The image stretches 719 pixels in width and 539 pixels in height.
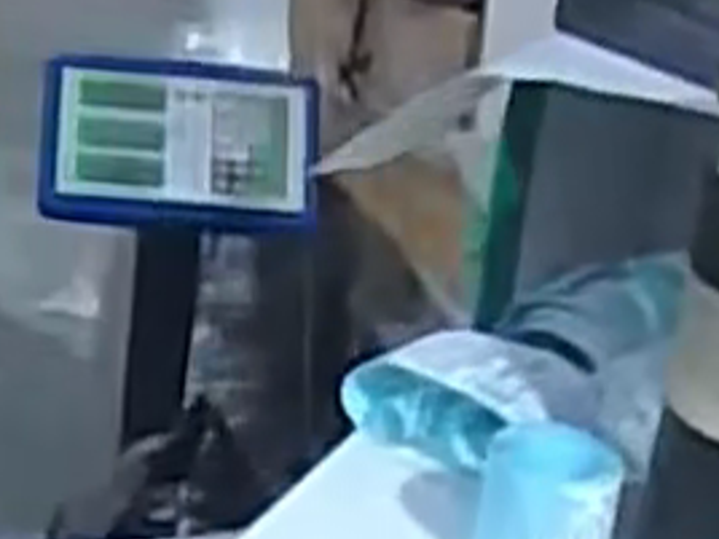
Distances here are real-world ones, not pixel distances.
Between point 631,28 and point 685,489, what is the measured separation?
0.178 metres

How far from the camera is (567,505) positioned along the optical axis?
69.5 centimetres

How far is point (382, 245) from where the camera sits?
5.706 feet

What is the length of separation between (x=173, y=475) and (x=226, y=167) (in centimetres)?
28.1

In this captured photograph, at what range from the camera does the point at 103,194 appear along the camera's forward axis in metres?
1.592

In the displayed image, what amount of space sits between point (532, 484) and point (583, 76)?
6.37 inches

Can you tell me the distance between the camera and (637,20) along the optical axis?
2.432 feet

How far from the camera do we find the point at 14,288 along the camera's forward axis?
8.055 feet

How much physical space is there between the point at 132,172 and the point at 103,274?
60.5 centimetres

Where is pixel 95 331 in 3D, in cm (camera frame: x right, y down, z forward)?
(-31.5, 7.4, 227.0)

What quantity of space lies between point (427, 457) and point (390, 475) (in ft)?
0.085

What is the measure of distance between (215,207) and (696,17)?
0.918 m

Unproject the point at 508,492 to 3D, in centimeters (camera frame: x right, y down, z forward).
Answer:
(5.6, 8.4, 72.4)

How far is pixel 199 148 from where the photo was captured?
1.639m

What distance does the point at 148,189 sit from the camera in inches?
60.71

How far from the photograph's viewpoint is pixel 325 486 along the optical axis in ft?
2.530

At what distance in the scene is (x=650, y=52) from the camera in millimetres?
750

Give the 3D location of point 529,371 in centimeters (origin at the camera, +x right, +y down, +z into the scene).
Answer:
(7.0, 4.2, 79.1)
